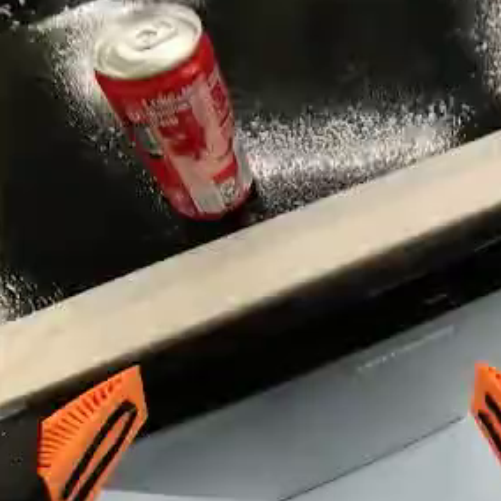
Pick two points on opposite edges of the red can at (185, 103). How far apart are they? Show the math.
True span ≈ 5.7 cm
Endpoints: (127, 136), (224, 82)
Span in pixels = √((224 − 127)² + (136 − 82)²) = 111 px
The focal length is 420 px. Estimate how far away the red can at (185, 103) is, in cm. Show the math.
Distance = focal length × true span / span in pixels = 420 × 5.7 / 111 = 21.6 cm
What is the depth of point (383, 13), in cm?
36.3
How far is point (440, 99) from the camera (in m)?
0.303
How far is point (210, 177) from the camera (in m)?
0.241
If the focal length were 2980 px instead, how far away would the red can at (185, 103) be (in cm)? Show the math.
Distance = focal length × true span / span in pixels = 2980 × 5.7 / 111 = 153.0 cm
